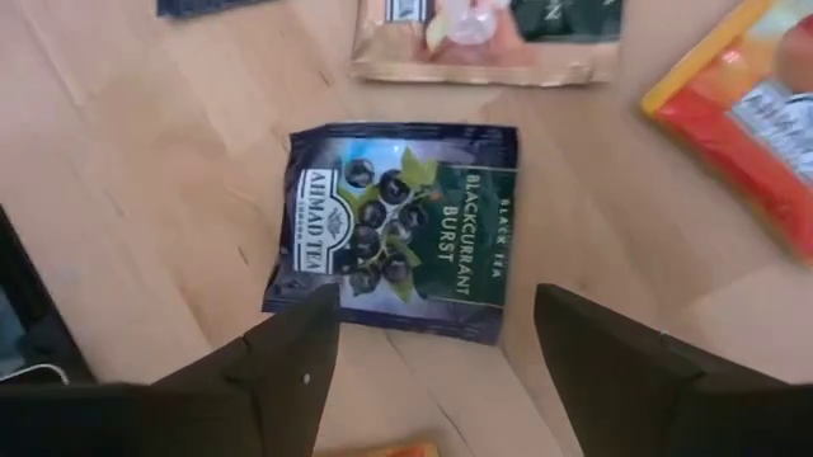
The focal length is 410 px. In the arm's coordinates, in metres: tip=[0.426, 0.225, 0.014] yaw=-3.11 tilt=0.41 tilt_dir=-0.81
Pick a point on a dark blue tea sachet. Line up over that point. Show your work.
Dark blue tea sachet: pixel (396, 229)
Where the gripper would land: (452, 288)
Gap right in the picture ≈ -0.016 m
Gap up in the picture ≈ 0.018 m
Picture right, in the arm's axes = (cos(yaw), sin(yaw)) = (cos(-3.11), sin(-3.11)) = (-1.000, -0.032)
Picture up, in the arm's axes = (-sin(yaw), cos(yaw)) = (0.032, -1.000)
Move = gap right × picture right + gap up × picture up = -0.016 × (-1.000, -0.032) + 0.018 × (0.032, -1.000) = (0.017, -0.017) m
Goal = tip + move = (0.426, 0.225) + (0.017, -0.017) = (0.443, 0.208) m
Distance to move = √(0.017² + (-0.017)²) = 0.024 m
Lined up before moving (within 0.02 m)? 0.024 ≥ 0.02, so no
